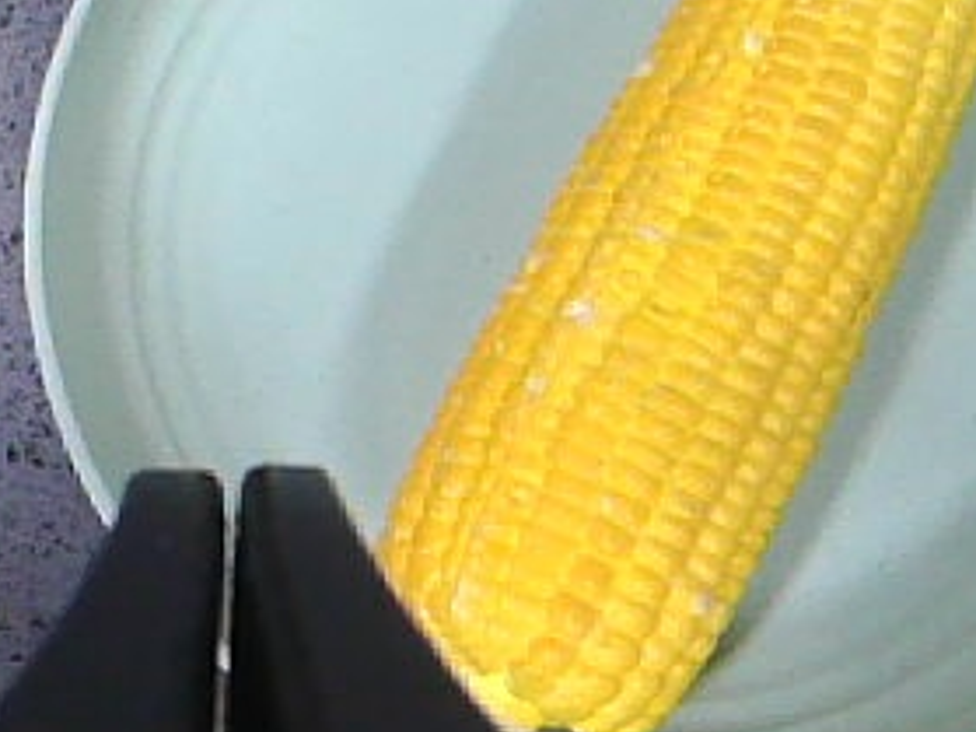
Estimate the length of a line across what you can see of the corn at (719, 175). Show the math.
Real size ≈ 4.3 cm
Edge pixels: (607, 118), (894, 264)
Size in pixels = √((894 − 607)² + (264 − 118)²) = 322 px
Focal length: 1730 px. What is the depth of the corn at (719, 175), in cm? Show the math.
Distance = focal length × real size ÷ size in pixels = 1730 × 4.3 ÷ 322 = 23.1 cm
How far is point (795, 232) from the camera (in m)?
0.230
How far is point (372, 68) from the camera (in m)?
0.294
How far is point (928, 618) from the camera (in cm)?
24.3
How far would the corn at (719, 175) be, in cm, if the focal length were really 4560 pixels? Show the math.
Distance = focal length × real size ÷ size in pixels = 4560 × 4.3 ÷ 322 = 60.9 cm
